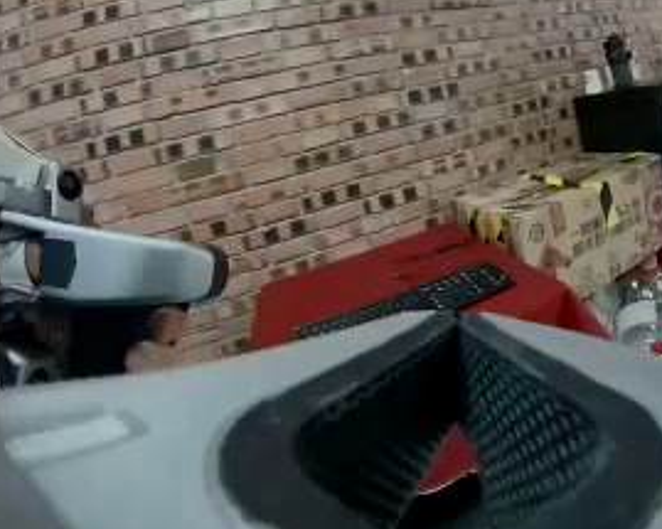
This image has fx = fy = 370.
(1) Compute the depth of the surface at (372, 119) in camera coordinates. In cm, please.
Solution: The camera is 106.8 centimeters from the surface at (372, 119).
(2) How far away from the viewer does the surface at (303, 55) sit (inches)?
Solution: It's about 39.0 inches away.
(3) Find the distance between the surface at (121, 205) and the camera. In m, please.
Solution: 1.078 meters or so.
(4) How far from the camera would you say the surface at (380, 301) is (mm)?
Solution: I'd say 792 millimeters.
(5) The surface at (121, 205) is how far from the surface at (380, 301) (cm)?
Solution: Around 78.1 centimeters, point to point.
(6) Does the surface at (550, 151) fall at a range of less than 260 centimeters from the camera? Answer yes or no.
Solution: yes
